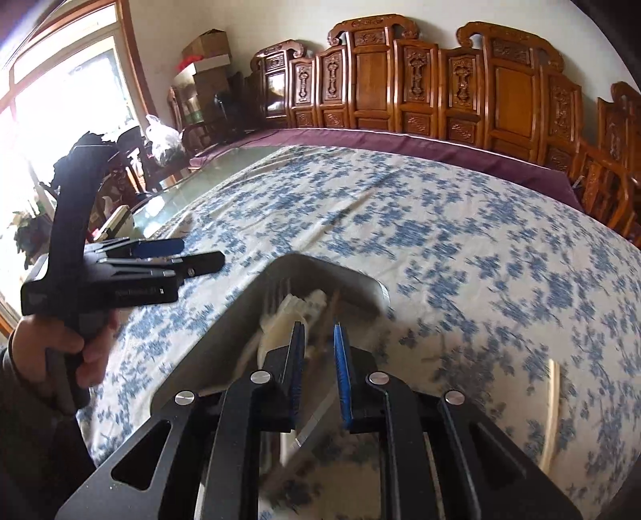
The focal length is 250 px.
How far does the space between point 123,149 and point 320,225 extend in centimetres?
111.8

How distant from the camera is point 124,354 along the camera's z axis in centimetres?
24.8

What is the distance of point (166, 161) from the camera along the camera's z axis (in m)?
1.39

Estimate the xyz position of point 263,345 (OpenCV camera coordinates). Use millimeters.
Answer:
(-46, 62, 195)

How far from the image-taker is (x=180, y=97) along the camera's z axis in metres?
1.29

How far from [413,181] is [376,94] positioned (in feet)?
3.03

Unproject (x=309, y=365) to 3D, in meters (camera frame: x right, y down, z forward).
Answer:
(-0.009, 0.086, 0.212)

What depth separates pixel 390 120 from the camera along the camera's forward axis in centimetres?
102.5

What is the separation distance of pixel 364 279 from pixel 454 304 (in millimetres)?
109

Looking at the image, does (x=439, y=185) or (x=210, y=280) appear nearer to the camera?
(x=210, y=280)

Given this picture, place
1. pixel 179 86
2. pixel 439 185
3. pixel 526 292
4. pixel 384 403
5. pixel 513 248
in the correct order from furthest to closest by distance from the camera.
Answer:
pixel 179 86 > pixel 439 185 > pixel 513 248 > pixel 526 292 > pixel 384 403

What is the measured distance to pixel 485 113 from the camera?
2.349ft

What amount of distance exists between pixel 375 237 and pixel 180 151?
5.683ft

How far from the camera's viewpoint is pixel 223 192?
53.0 centimetres

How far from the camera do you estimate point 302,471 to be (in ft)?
0.48

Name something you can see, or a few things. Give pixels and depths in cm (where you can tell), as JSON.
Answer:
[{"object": "white spoon", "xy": [295, 309], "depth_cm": 21.2}, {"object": "pale chopstick", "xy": [555, 400]}, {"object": "brown chopstick", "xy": [333, 306], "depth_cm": 22.3}]

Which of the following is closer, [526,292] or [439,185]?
[526,292]

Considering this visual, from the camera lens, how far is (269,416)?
64mm
